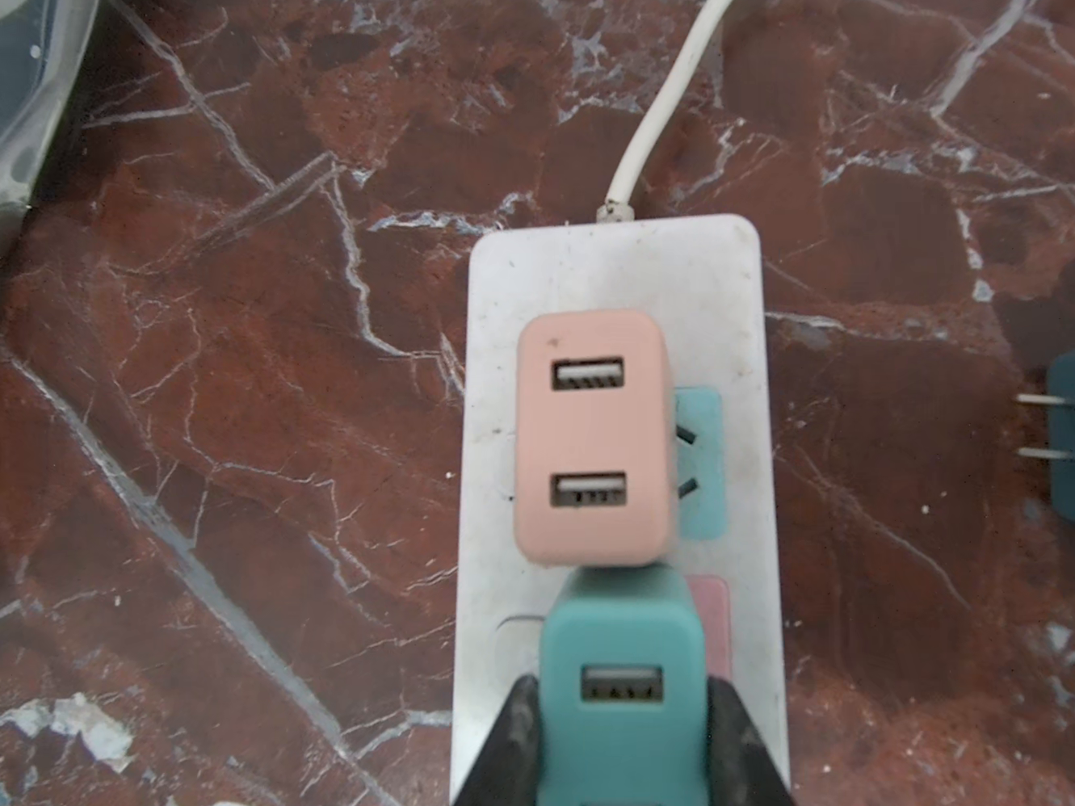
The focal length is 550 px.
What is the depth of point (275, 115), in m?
0.204
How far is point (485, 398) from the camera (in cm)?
14.2
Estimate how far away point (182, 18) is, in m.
0.218
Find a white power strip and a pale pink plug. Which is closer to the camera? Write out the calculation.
White power strip: pixel (676, 269), depth ~ 14.2 cm
Pale pink plug: pixel (596, 504), depth ~ 8.9 cm
Comparison: 8.9 < 14.2
Answer: pale pink plug
